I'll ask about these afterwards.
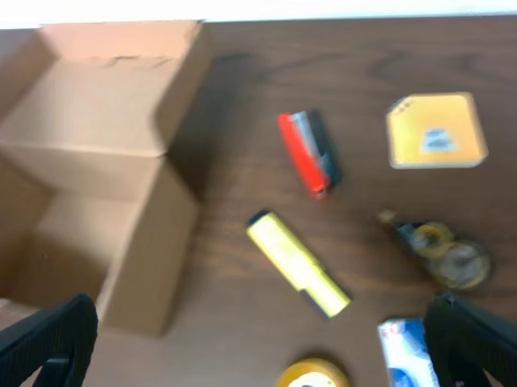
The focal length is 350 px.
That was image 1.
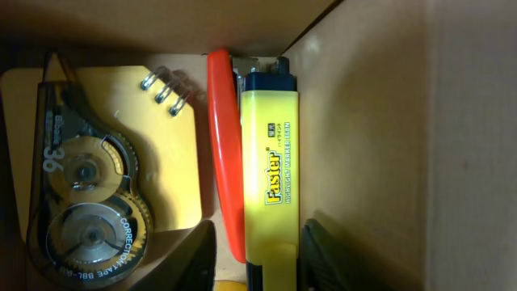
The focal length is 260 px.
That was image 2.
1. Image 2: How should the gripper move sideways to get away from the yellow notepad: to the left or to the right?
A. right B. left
A
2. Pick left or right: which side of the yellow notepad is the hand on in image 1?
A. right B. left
B
